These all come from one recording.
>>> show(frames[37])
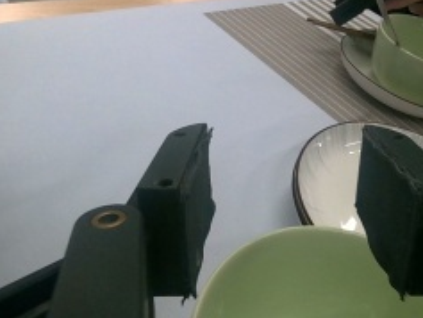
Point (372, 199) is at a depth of 3.7in.
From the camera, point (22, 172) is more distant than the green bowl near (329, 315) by 4.2in.
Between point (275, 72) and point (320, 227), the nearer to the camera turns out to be point (320, 227).
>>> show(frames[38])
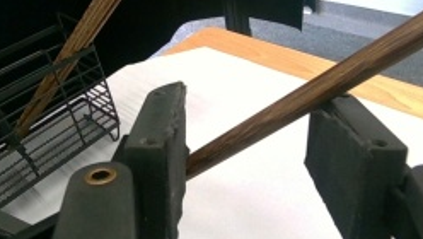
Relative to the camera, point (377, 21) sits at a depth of 69.3in.
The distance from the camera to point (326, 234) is 12.3in.
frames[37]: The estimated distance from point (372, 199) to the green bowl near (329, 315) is 4.4in.
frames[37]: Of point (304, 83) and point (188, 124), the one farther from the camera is point (304, 83).
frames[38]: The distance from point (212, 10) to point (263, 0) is 9.2in.
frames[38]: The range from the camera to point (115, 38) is 52.9in.
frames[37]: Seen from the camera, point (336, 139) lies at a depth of 12.4in.
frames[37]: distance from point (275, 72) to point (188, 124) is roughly 5.8in
